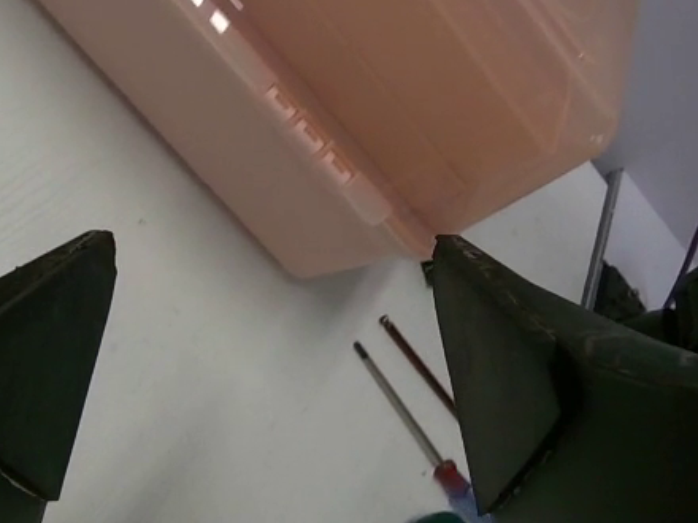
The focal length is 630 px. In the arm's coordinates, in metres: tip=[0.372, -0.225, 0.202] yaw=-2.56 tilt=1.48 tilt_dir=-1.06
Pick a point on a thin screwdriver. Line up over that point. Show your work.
Thin screwdriver: at (457, 488)
Spot straight below the gripper: (30, 394)
Error right in the picture ≈ 0.277 m
Error up in the picture ≈ -0.018 m
Picture right, in the arm's axes = (cos(yaw), sin(yaw)) = (cos(-2.56), sin(-2.56)) = (-0.836, -0.549)
Picture up, in the arm's axes = (-sin(yaw), cos(yaw)) = (0.549, -0.836)
Move = error right × picture right + error up × picture up = 0.277 × (-0.836, -0.549) + (-0.018) × (0.549, -0.836) = (-0.241, -0.137) m
Goal = tip + move = (0.372, -0.225) + (-0.241, -0.137) = (0.131, -0.362) m
Length of the move = √((-0.241)² + (-0.137)²) = 0.277 m
Lined up before the move (within 0.02 m)? 0.277 ≥ 0.02, so no
